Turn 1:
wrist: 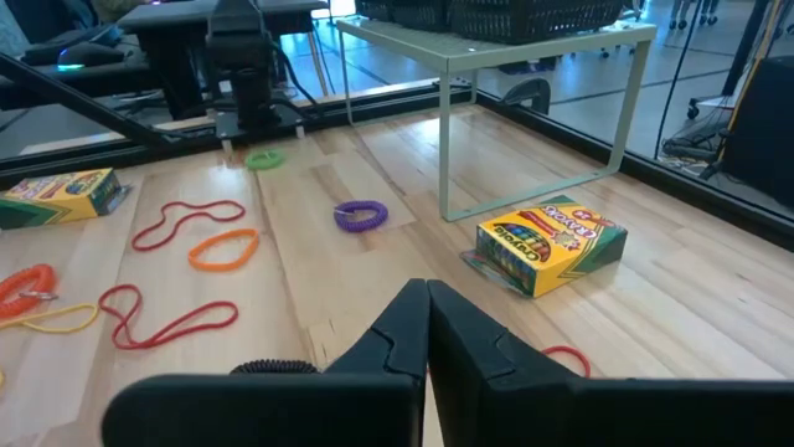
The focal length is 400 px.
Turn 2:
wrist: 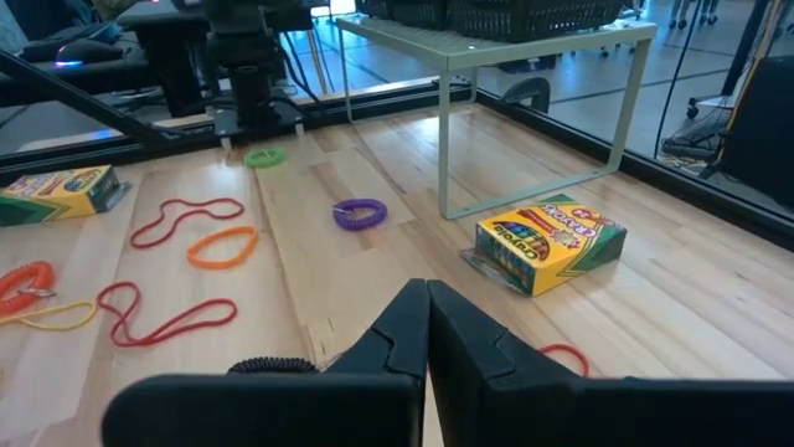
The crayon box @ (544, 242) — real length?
0.106 meters
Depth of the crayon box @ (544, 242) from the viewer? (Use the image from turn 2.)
0.312 meters
